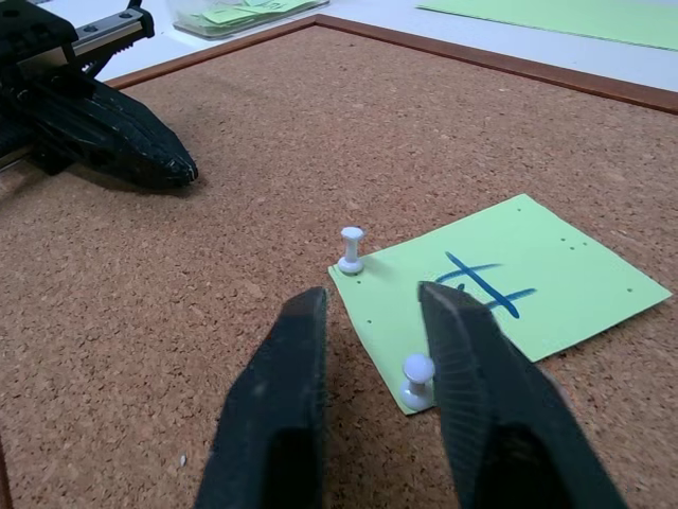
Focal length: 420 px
[request] From the camera, how far is the point at <522, 93>?
[reply] 21.0 cm
[request] Which of the point at <146, 91> and the point at <567, 300> is the camera farther from?
[reply] the point at <146, 91>
[request] Tell me whether the green note at <498, 284> is closer to the camera than the point at <417, 89>.
[reply] yes
[request] depth from camera for the point at <477, 144>
[reply] 17.7 cm
[request] Tell me the distance from the viewpoint to the point at <291, 208>.
[reply] 15.6 cm
[request] depth from camera for the point at <610, 47>
[reply] 25.7 cm
